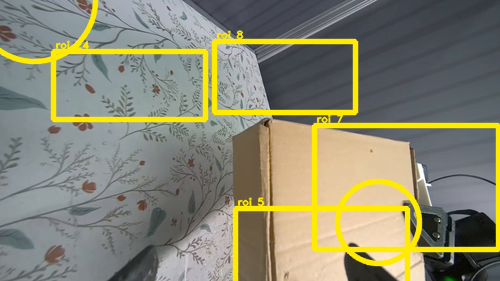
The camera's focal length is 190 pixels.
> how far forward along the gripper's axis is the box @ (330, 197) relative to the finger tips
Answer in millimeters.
About 70 millimetres.
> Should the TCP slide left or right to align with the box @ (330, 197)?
Right.
